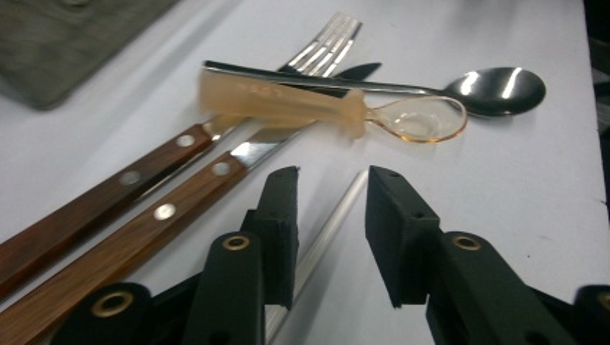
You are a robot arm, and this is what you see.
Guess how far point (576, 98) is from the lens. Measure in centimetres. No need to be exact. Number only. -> 19
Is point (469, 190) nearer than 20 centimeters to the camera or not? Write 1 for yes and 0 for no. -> 1
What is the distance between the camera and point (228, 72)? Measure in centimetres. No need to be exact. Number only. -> 17
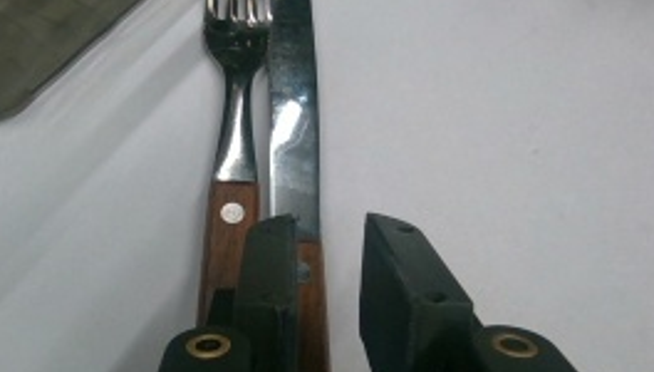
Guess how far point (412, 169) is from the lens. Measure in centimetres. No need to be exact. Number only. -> 16
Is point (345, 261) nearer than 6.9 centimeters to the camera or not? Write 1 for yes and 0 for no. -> 0
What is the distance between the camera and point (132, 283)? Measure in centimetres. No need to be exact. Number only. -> 13
